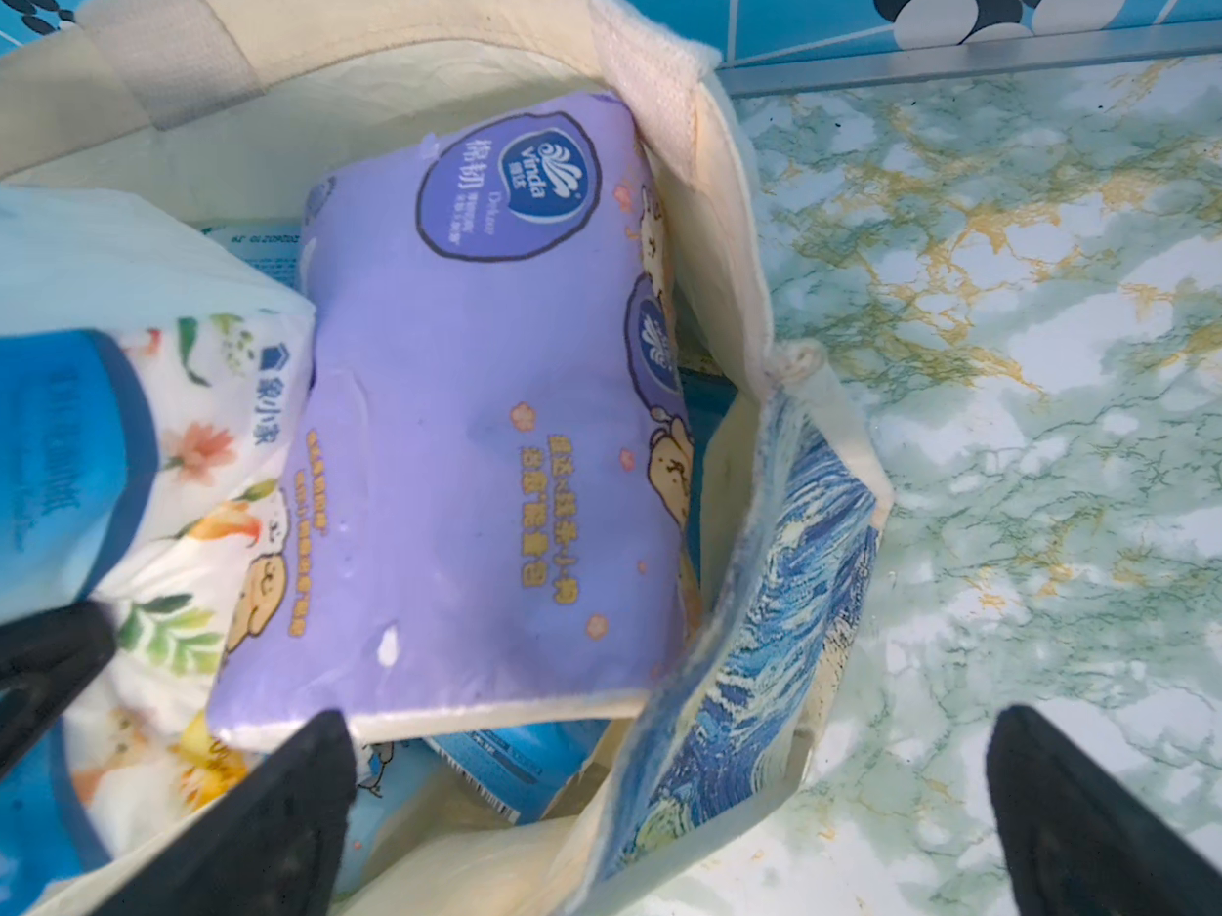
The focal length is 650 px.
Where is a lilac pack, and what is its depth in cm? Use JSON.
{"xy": [465, 595], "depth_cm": 12.0}
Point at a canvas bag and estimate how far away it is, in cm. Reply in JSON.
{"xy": [211, 90], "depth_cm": 20.5}
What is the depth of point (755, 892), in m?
0.342
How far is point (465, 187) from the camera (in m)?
0.157
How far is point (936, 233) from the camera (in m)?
0.420
